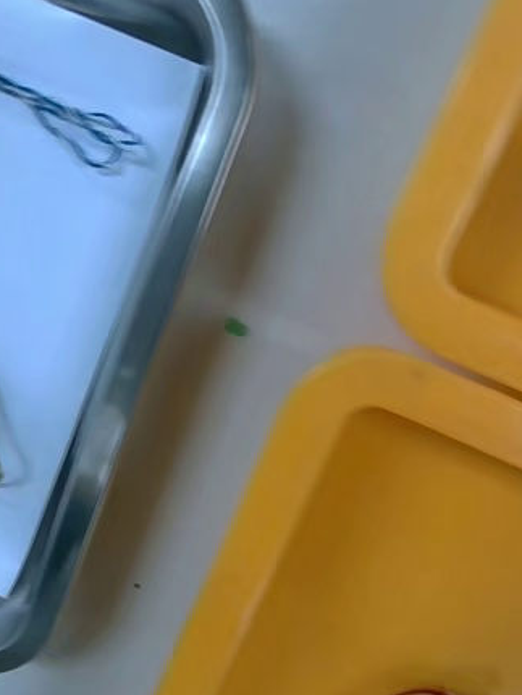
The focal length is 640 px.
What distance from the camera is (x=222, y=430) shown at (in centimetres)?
23.5

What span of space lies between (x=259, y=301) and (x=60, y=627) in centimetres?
15.8

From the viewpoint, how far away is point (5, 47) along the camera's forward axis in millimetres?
222

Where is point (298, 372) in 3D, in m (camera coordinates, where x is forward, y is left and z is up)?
(0.229, -0.013, -0.009)

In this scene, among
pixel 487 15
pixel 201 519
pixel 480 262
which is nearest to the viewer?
pixel 487 15

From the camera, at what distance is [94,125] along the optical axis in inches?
8.72

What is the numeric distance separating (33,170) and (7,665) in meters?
0.181

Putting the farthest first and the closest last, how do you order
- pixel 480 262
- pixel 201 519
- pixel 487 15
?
pixel 201 519 → pixel 480 262 → pixel 487 15

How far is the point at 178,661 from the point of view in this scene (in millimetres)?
174

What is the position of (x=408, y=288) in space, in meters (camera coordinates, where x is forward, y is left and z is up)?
(0.155, -0.035, 0.014)

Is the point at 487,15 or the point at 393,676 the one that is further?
the point at 393,676

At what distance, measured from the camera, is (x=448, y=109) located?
0.493 ft

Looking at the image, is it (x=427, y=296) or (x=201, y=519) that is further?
(x=201, y=519)

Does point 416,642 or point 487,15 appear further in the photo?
point 416,642

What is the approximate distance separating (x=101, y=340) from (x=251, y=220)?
6.8 cm

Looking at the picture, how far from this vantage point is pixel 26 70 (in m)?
0.222

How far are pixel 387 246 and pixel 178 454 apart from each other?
4.77 inches

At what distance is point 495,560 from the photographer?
0.225 m

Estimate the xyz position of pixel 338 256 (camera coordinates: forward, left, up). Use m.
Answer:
(0.223, -0.026, 0.031)

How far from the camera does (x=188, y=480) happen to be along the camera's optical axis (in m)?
0.239

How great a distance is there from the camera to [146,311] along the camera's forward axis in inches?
7.81

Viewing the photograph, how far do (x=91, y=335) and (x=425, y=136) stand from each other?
13.2cm

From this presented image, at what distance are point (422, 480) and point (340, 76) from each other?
0.139m
